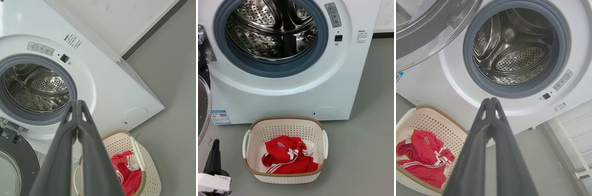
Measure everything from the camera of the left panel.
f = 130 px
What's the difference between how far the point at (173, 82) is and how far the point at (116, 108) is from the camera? 114 mm
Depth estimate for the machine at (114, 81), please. 497 mm
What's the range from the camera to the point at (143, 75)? 867 mm
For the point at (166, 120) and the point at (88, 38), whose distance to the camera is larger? the point at (166, 120)
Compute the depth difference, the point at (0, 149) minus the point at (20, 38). 114 mm
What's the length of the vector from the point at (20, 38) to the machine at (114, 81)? 339 mm
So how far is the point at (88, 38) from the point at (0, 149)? 541 mm
